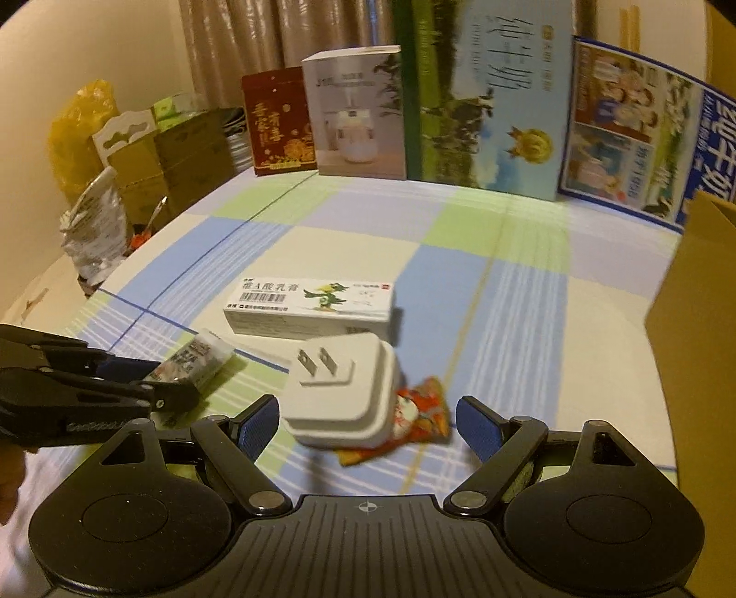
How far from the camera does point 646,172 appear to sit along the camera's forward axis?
1.009ft

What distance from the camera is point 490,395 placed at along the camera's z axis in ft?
0.668

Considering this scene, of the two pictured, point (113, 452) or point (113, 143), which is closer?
point (113, 452)

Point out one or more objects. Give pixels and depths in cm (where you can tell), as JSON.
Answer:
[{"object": "white plug adapter", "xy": [343, 391], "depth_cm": 17.5}, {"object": "cardboard box", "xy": [695, 331]}, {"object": "orange-red candy wrapper", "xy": [421, 416], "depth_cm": 18.3}]

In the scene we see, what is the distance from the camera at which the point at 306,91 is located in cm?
38.8

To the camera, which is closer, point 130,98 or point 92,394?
point 92,394

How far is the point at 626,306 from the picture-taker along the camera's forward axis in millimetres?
242

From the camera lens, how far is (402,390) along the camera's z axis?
0.199 m

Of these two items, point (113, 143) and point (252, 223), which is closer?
point (252, 223)

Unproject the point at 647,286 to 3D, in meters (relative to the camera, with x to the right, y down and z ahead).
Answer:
(0.278, -0.031, 0.256)

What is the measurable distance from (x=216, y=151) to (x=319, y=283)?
115.4 centimetres

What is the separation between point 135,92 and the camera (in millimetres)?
1162

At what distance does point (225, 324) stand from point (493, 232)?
0.895 ft

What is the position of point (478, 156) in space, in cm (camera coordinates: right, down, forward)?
(13.9, -20.0, 37.8)

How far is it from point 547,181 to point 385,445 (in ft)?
1.211

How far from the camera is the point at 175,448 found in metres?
0.078

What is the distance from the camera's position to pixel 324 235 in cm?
35.4

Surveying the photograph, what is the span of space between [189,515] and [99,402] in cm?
11.9
